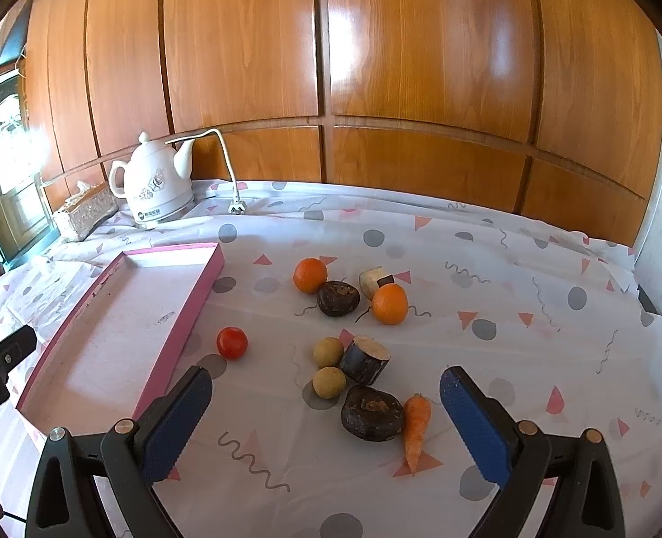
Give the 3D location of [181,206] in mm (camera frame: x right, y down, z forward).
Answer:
(-312, -134, 513)

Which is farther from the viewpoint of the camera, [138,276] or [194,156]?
[194,156]

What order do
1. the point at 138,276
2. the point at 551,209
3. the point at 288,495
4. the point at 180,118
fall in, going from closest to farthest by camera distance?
the point at 288,495 < the point at 138,276 < the point at 551,209 < the point at 180,118

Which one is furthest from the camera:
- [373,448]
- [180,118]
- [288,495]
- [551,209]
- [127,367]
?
[180,118]

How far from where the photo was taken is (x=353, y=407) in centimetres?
17.6

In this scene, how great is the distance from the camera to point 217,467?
5.96 inches

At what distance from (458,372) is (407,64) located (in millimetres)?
475

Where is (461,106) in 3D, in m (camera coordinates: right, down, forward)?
(0.224, -0.281, 0.380)

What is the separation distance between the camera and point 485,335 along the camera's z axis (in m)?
0.259

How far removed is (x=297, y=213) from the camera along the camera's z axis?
0.423 m

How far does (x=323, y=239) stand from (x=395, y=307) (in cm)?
18.0

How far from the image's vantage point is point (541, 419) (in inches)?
6.65

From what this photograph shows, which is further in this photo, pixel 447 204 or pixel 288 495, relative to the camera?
pixel 447 204

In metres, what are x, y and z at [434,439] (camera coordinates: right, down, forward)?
(0.080, 0.128, 0.173)

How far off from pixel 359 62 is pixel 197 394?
50.8 cm

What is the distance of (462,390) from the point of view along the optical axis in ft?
0.280

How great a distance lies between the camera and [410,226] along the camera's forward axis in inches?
15.62

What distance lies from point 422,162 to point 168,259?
0.452 m

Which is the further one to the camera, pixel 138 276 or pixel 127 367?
pixel 138 276

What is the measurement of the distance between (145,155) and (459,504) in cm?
67.9

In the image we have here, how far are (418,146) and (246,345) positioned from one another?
42.7 centimetres

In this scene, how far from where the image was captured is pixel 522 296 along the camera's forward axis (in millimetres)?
304

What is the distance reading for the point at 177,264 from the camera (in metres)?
0.357
